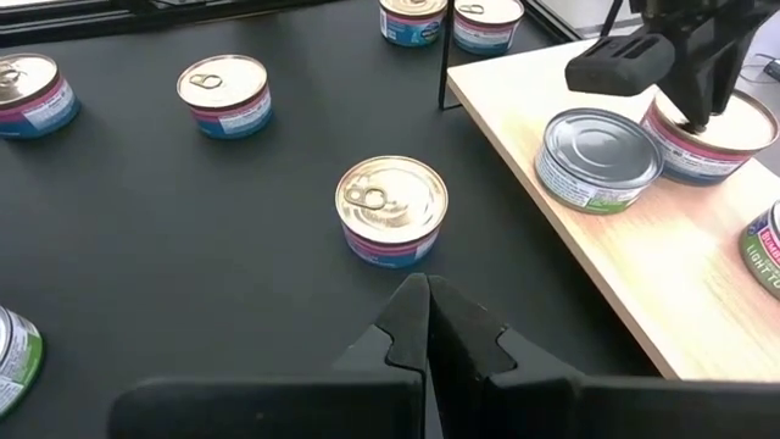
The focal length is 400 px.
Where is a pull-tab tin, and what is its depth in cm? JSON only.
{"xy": [393, 209], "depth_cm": 29.7}
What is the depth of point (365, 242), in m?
0.291
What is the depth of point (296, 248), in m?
0.325
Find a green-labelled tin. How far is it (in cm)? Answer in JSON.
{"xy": [600, 159], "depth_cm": 28.7}
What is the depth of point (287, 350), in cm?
27.4
